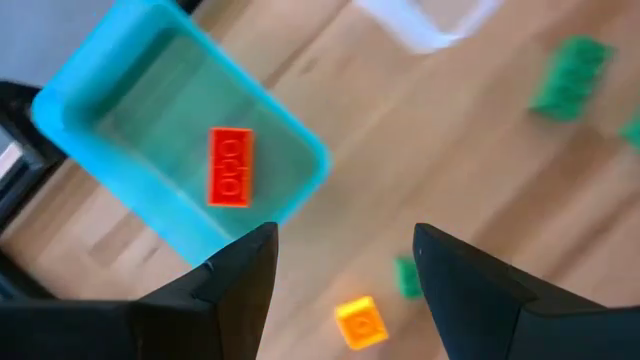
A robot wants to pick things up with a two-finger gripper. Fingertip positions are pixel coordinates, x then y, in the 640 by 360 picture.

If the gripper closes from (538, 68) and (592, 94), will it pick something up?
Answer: Yes

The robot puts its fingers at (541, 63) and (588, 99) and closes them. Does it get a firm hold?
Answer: Yes

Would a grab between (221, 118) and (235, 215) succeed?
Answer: Yes

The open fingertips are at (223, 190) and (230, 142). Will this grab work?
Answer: No

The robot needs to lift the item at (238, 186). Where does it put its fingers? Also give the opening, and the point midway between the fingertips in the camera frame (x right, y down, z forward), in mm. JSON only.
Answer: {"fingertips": [[205, 165], [265, 168]], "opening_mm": 52, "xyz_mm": [-76, -14, 283]}

